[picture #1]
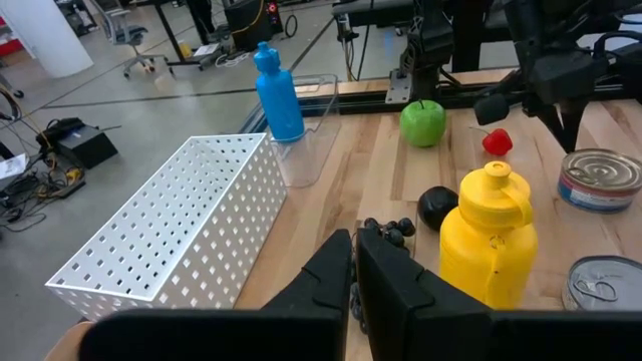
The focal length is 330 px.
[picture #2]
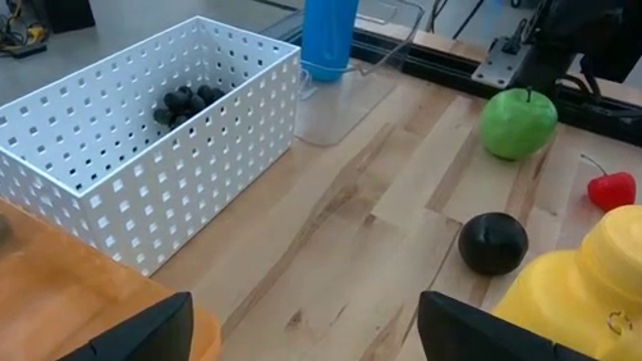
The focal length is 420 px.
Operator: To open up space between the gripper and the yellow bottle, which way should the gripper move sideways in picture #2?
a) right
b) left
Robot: b)
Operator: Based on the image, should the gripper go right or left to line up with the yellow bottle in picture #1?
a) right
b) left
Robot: a)
